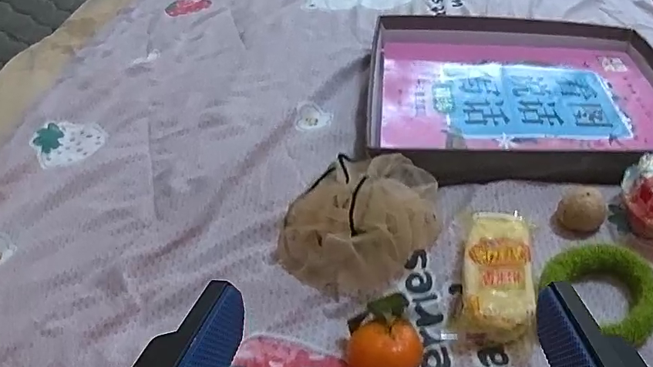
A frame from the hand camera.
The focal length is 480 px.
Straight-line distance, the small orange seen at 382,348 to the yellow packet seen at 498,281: 0.073 m.
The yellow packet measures 0.039 m across.
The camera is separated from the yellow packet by 0.250 m.
